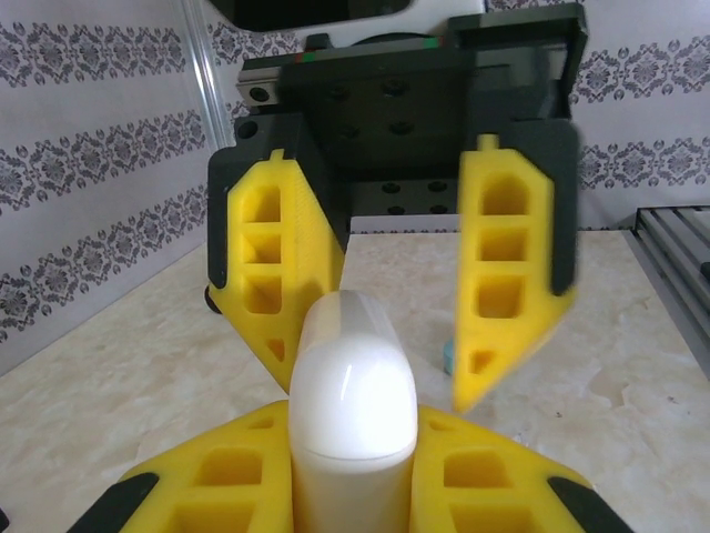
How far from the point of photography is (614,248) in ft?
1.881

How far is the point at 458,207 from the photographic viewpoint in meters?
0.160

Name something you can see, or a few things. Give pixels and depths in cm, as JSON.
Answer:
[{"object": "glossy white charging case", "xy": [353, 389], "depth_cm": 6.5}]

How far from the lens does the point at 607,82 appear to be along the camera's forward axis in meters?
0.624

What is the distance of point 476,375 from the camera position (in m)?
0.101

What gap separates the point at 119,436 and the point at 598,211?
728 mm

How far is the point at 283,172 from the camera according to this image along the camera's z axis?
0.115m

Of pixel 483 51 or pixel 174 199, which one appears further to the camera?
pixel 174 199

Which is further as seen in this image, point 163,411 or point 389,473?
point 163,411

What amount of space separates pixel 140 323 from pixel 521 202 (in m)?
0.569

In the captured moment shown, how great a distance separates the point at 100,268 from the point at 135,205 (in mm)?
118

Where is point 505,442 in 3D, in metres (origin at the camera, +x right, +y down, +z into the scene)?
(0.026, 0.028, 0.071)

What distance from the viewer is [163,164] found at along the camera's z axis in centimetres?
74.1

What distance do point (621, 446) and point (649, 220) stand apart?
46.6cm

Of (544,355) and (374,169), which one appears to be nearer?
(374,169)

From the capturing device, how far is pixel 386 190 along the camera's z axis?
0.158 meters

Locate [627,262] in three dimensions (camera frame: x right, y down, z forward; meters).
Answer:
(0.345, -0.009, 0.533)

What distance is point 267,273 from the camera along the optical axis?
4.49 inches
